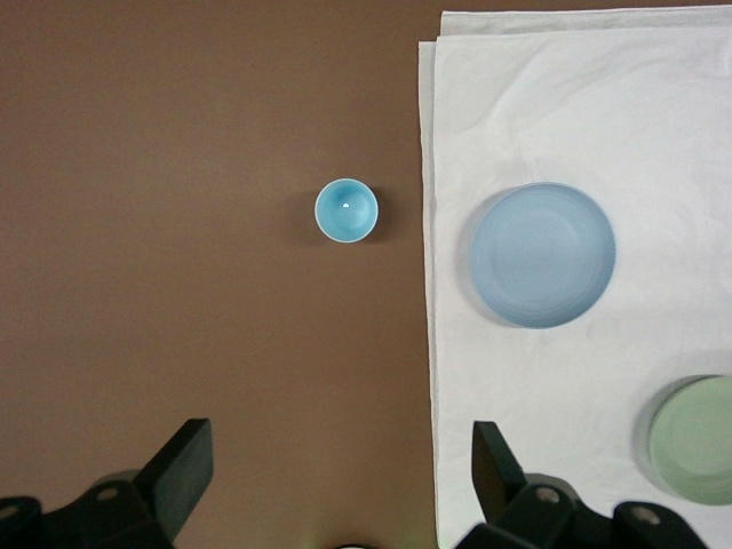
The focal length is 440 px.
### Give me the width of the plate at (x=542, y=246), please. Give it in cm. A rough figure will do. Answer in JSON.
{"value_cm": 20}

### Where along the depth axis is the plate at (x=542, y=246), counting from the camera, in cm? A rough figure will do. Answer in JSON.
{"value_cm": 61}

